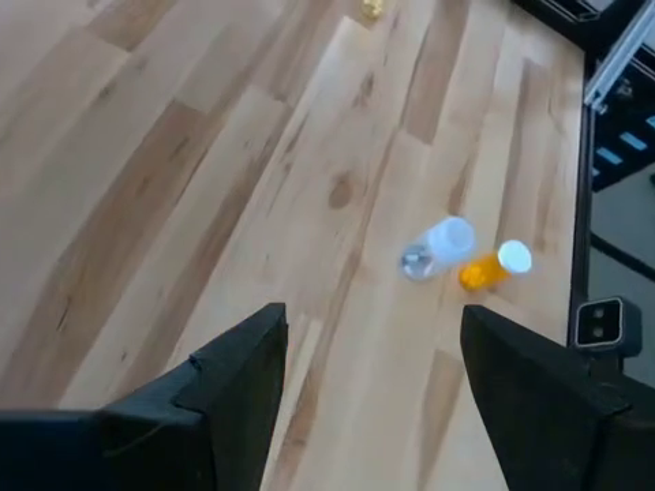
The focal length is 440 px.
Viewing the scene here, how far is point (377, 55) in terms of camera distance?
0.45 meters

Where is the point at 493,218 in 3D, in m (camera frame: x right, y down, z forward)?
(0.163, -0.026, 0.429)

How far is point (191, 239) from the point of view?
0.32 metres

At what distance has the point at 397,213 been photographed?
1.279ft

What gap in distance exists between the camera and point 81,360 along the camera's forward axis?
26.9cm

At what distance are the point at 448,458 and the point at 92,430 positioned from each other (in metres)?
0.34

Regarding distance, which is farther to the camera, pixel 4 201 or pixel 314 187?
pixel 314 187

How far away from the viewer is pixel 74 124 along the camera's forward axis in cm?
31.8

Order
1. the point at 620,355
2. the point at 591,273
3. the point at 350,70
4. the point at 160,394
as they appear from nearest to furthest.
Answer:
the point at 160,394, the point at 620,355, the point at 350,70, the point at 591,273

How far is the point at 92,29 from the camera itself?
13.80 inches

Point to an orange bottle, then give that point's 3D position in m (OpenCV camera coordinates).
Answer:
[490, 266], at (0.132, 0.017, 0.352)

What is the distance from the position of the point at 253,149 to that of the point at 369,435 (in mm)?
237

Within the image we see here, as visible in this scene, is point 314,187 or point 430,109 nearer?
point 314,187

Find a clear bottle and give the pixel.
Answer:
[434, 248]

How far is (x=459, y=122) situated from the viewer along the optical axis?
462mm

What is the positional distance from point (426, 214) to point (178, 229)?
0.702 feet

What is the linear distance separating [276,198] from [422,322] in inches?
6.10

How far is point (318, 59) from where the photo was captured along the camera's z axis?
16.68 inches

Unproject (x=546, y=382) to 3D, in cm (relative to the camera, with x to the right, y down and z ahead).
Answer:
(3.6, 2.3, 7.1)
